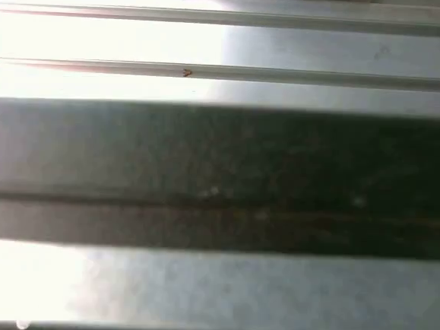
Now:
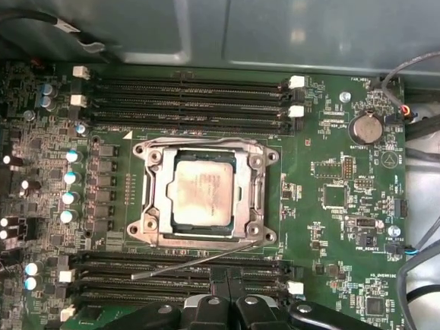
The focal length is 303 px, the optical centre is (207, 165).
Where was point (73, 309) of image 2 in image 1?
out of view
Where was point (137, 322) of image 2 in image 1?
on the gripper
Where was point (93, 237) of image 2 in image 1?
out of view
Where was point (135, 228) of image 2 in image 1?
out of view
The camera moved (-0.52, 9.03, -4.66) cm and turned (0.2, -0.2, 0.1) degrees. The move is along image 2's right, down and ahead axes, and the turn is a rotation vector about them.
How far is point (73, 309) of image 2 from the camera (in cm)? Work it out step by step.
In image 1: out of view, so can't triangulate
Estimated depth ≈ 18.6 cm
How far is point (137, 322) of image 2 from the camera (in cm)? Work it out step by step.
In image 1: it moves with the camera, so can't triangulate
Estimated depth ≈ 9.6 cm
